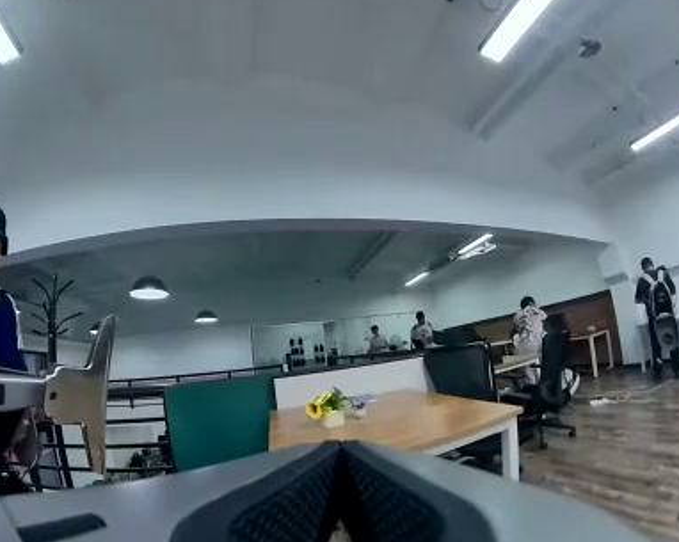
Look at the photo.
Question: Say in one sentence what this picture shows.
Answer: It shows an open office-like room with wooden tables, black chairs and several people in the background, seen from a camera on a gripper.

Question: If you stretched a string from point (x=98, y=215) straight to point (x=413, y=247), how long would it be?
Answer: 19.1 ft

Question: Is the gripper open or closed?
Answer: It looks closed.

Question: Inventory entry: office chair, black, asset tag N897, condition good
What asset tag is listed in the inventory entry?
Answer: The asset tag listed is N897.

Question: Depth of the table at (x=390, y=420) from the viewer?
Answer: 3.5 ft

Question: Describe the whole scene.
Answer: A wide-angle view shows a bright room with white walls, a wood-look floor and long ceiling lights. A light wooden table with a small pot of yellow flowers stands near the middle, with black office chairs beside it. Several people are farther back, including one wearing a backpack on the right, and dark railings and dome-shaped lamps are on the left.

